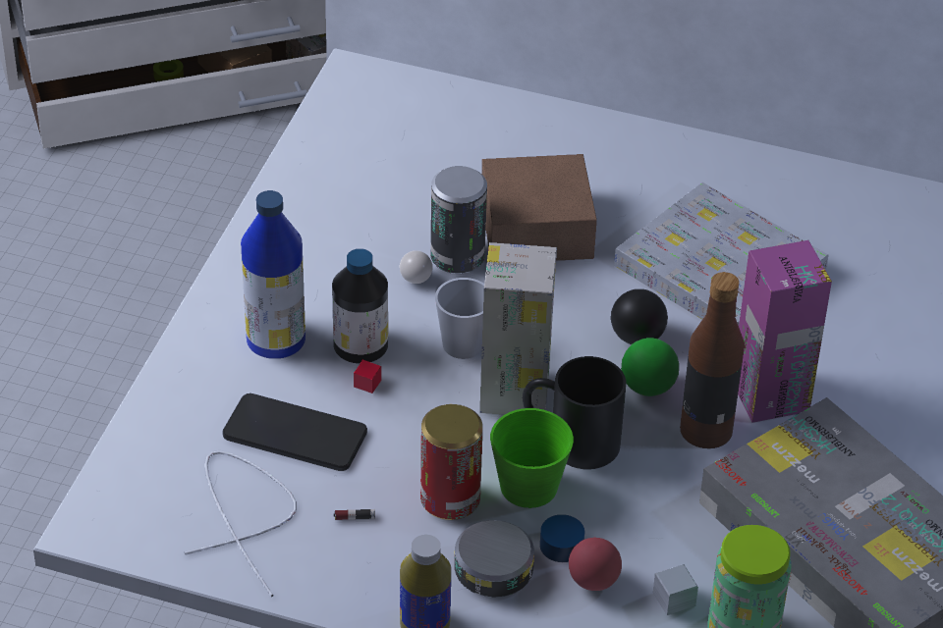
[request] From where this photo was taken, how far away is the can at column 451, row 461? Measure in m.
[reply] around 2.64m
[request] From where this photo was taken, how far away is the ball at column 650, row 367? Measure in m.
[reply] around 2.80m
[request] From where this photo was taken, how far away is the box at column 782, row 329? Measure in m.
[reply] around 2.73m
[request] From where this photo was taken, how far away is the surface at column 476, row 240? Measure in m.
[reply] around 2.96m
